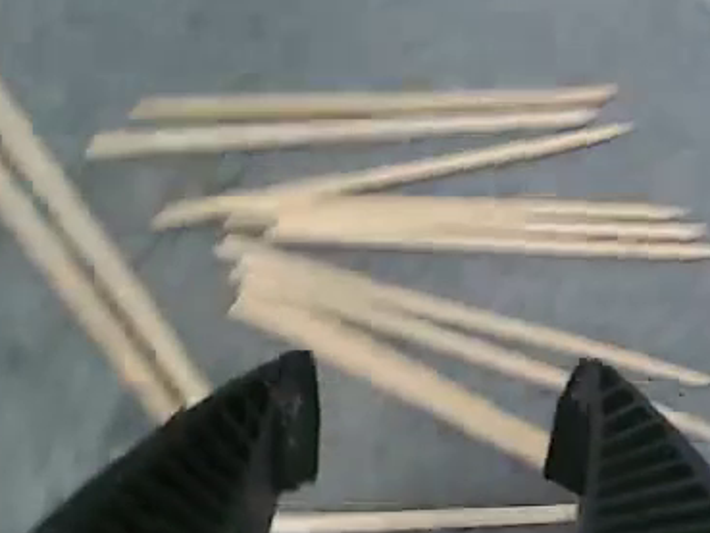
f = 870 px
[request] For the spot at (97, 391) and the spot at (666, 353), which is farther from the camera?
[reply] the spot at (666, 353)
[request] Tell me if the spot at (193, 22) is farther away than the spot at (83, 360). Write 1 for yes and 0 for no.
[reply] 1
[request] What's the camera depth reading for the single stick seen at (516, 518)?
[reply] 0.290 m
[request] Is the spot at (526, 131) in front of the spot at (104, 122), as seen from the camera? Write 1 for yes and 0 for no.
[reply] 0
